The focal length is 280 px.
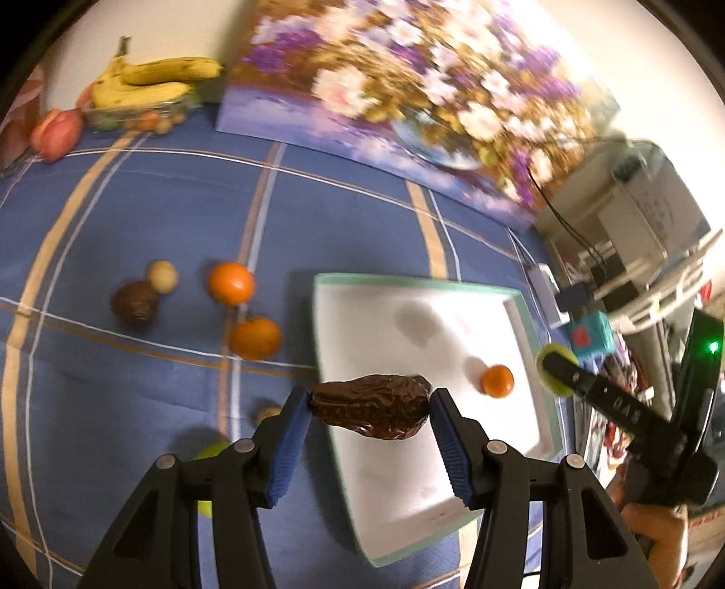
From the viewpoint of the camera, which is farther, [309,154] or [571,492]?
[309,154]

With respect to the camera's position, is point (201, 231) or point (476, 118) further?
point (476, 118)

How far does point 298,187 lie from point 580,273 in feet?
2.273

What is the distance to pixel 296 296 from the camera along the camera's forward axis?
0.233 metres

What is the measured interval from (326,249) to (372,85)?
23.5cm

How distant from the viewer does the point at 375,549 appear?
16.4 cm

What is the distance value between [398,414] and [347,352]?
12.4 cm

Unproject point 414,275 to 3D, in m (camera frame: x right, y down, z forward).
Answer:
(0.052, -0.047, 0.300)

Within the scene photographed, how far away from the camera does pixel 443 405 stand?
99mm

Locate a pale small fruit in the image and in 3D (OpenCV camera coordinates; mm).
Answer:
[162,275], at (-155, -33, 168)

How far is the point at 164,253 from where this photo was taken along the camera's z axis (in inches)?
7.47

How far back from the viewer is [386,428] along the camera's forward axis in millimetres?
112

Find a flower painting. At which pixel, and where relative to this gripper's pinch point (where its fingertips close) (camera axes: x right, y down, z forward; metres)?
(408, 91), offset (0.055, -0.333, 0.142)

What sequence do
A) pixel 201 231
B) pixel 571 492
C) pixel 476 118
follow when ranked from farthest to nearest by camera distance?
pixel 476 118
pixel 201 231
pixel 571 492

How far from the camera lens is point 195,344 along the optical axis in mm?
179

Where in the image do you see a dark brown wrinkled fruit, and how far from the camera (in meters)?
(372, 410), 0.111 meters

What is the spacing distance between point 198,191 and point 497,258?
16.90 inches

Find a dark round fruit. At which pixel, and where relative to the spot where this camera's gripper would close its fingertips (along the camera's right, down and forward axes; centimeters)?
[135,302], offset (-16.2, -4.6, 1.5)

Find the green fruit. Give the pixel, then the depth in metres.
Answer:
(543, 376), 0.180 metres

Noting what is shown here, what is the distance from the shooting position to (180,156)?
0.231 m

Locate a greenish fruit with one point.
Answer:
(211, 451)

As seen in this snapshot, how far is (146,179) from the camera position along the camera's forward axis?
20.0cm

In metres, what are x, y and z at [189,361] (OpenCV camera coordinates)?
(-0.129, 0.032, 0.172)
